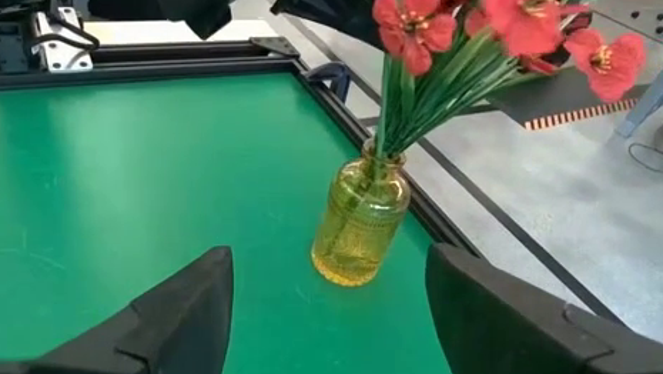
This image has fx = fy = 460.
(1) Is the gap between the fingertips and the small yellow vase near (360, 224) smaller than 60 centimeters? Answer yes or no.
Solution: yes
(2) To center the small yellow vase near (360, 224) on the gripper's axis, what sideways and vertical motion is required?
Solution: right by 5.5 centimeters and down by 10.3 centimeters
